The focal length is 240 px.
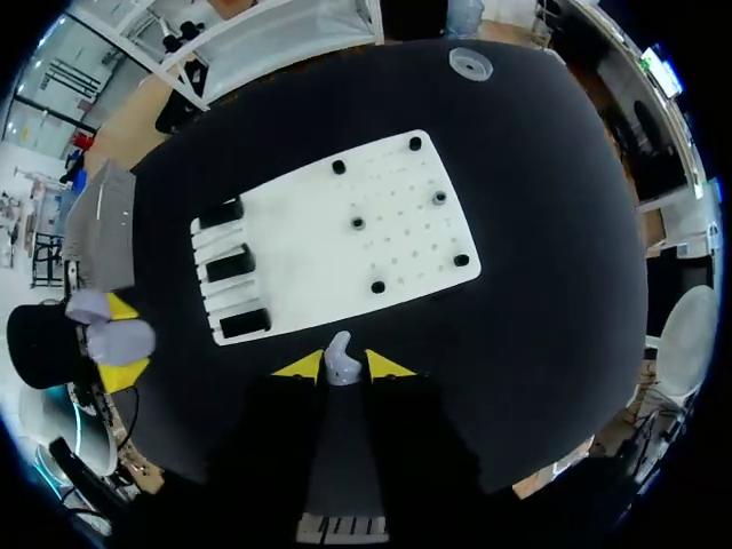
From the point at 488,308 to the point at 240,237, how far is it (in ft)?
0.876

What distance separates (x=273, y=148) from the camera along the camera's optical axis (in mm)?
248

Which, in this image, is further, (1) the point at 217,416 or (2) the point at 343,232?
(1) the point at 217,416

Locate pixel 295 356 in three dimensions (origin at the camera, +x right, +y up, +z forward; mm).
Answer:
(-58, -93, 235)

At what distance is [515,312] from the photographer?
204 mm

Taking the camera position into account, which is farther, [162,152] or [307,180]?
[162,152]

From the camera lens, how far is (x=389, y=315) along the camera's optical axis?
22.3cm

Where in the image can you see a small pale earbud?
(340,353)

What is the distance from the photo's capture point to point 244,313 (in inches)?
8.56

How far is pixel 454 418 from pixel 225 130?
45.7cm

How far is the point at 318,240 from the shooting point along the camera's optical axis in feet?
0.750

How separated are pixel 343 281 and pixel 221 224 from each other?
156mm

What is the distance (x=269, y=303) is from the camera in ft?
0.769

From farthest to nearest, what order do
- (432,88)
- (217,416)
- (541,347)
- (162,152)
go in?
(162,152) > (217,416) > (432,88) > (541,347)

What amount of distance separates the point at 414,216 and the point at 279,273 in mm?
141

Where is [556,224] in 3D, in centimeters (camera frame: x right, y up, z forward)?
(23.1, 4.8, 19.8)

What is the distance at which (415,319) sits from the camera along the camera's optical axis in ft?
0.720

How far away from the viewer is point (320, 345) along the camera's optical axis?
0.760 feet
